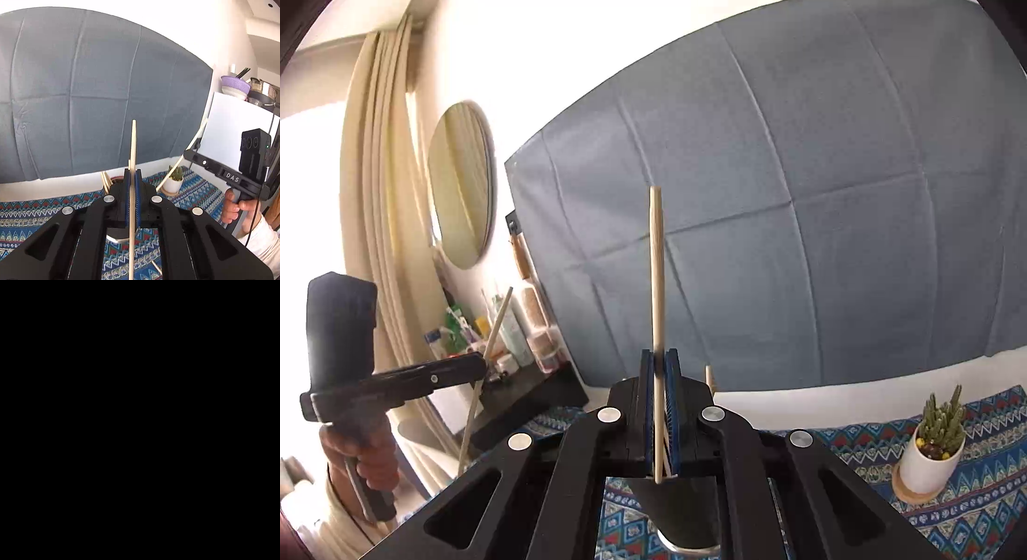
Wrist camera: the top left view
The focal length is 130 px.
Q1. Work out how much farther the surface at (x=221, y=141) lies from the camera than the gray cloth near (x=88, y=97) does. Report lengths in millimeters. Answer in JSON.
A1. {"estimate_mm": 403}

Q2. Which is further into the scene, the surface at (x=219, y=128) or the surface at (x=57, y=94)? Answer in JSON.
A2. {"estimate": "surface at (x=219, y=128)"}

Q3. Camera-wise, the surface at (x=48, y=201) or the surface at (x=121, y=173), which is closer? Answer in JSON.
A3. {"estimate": "surface at (x=48, y=201)"}

